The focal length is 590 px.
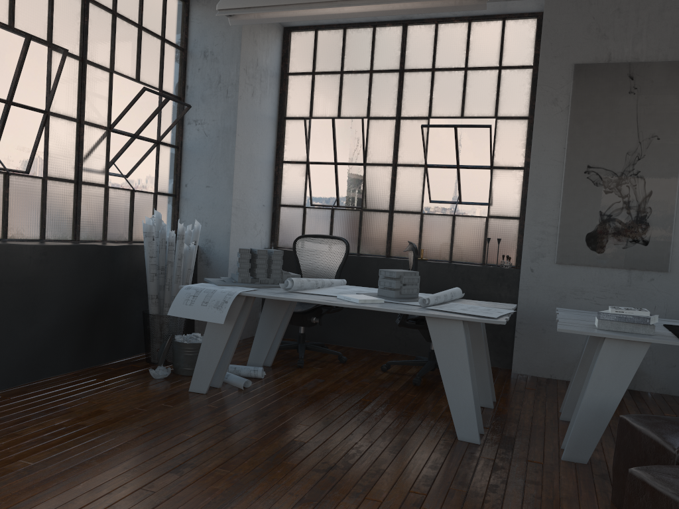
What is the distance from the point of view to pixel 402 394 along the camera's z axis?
4.17 metres

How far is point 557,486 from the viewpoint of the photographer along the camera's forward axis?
2734 millimetres

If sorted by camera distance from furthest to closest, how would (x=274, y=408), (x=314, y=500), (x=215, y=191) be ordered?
(x=215, y=191), (x=274, y=408), (x=314, y=500)

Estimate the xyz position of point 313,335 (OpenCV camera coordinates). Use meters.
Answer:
(-0.26, 0.64, 5.89)

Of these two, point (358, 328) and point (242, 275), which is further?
point (358, 328)

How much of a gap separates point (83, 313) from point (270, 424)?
178 centimetres

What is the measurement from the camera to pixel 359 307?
3.39 metres

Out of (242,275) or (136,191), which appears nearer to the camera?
(242,275)

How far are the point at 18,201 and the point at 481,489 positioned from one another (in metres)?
3.40

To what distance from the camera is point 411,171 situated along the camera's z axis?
5.66m

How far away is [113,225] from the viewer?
4.80 metres

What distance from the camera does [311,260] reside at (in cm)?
533

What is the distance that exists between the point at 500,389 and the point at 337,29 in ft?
12.4

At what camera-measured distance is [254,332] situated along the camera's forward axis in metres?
6.00

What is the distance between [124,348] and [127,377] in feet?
1.95

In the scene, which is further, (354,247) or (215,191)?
(354,247)

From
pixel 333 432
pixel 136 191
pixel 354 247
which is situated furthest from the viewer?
pixel 354 247

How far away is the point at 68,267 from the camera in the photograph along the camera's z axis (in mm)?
4044

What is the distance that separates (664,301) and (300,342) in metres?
2.98

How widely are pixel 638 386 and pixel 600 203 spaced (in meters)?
1.52

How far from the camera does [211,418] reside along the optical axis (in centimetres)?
336

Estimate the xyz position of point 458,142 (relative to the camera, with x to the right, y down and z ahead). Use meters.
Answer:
(1.07, -1.16, 5.31)

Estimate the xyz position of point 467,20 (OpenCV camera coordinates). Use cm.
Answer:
(118, -231, 540)
